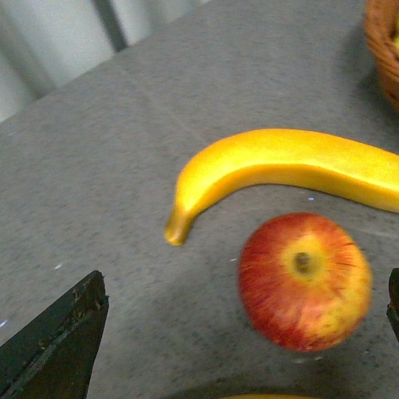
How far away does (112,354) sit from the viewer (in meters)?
0.217

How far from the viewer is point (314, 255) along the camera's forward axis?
16.7 centimetres

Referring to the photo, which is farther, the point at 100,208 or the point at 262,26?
the point at 262,26

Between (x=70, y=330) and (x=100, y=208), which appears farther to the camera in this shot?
(x=100, y=208)

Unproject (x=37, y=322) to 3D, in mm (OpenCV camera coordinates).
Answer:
(-38, 29, 80)

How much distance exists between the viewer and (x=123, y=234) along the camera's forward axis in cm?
26.6

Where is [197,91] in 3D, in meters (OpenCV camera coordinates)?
(-0.001, -0.110, 0.346)

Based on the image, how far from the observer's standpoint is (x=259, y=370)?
0.198 metres

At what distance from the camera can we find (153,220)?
0.268m

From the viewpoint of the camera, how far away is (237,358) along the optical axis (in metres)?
0.204

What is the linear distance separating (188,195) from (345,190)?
0.111 m

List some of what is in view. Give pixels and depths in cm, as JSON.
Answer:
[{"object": "apple", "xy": [305, 279], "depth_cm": 16.0}]

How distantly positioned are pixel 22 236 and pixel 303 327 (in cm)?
23.4

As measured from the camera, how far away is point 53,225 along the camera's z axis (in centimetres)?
28.2

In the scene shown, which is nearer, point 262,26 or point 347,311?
point 347,311

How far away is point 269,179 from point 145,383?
16.1 cm

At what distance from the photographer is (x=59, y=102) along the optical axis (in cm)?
37.6

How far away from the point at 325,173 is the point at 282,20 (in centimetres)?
24.9
